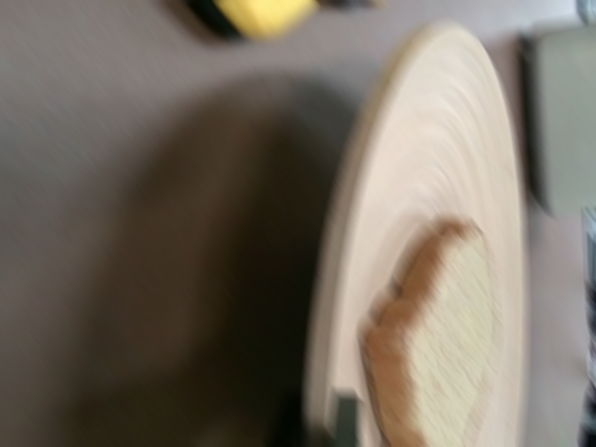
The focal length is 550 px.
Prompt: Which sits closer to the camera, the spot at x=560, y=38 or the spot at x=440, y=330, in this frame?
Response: The spot at x=440, y=330

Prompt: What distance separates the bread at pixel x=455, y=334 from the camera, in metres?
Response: 0.254 metres

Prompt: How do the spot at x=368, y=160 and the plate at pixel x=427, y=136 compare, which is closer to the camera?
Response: The spot at x=368, y=160

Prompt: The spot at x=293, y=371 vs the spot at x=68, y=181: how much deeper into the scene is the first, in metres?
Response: 0.084 metres

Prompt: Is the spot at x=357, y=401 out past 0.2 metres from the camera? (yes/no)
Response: No

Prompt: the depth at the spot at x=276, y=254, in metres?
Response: 0.237 metres

